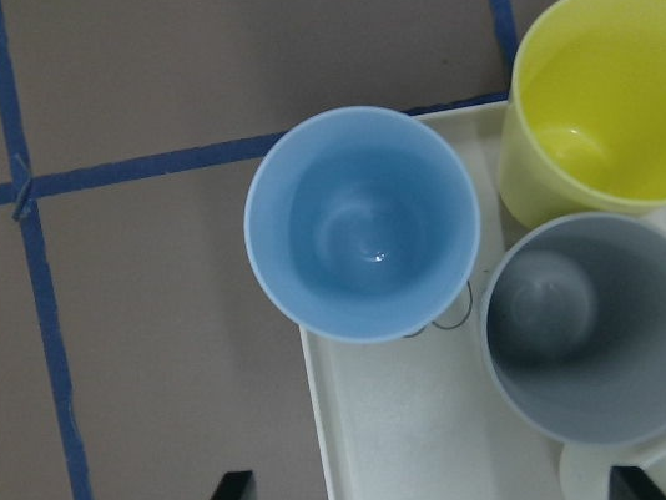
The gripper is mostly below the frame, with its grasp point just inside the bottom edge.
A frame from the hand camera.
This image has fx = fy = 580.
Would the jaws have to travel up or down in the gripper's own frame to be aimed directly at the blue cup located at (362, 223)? up
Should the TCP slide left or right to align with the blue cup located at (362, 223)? left
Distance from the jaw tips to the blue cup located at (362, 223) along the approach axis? 11.1 centimetres
